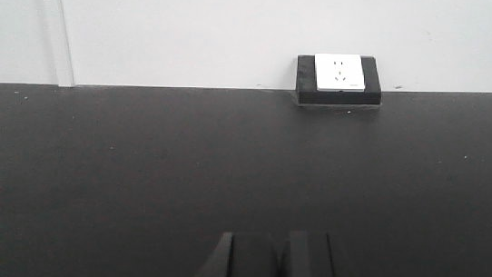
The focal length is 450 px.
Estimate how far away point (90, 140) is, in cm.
62.3
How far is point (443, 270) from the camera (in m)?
0.391
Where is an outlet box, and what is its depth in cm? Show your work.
Position in the image: (339, 72)
Opposite edges: (316, 72), (362, 72)
Size in pixels = 362 - 316 = 46 px
Physical size ≈ 8.4 cm
Distance = focal length * physical size / size in pixels = 450 * 8.4 / 46 = 82.2 cm
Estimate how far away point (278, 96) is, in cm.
82.6
